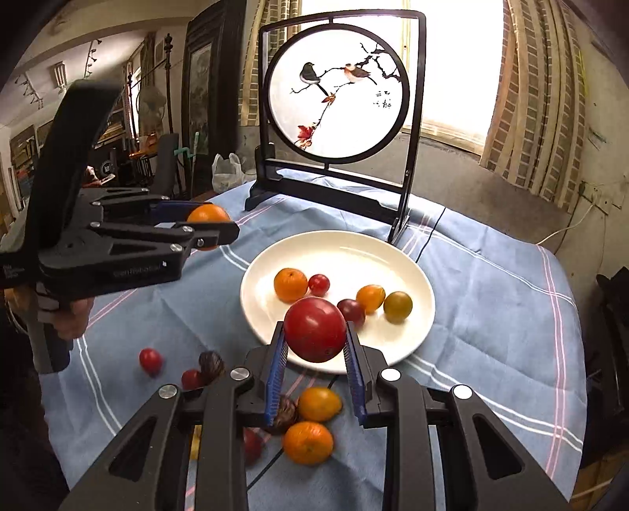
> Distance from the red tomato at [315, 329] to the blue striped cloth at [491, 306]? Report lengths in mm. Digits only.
358
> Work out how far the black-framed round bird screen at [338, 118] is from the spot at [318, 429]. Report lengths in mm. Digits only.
476
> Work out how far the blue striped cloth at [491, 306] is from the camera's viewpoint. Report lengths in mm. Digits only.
316
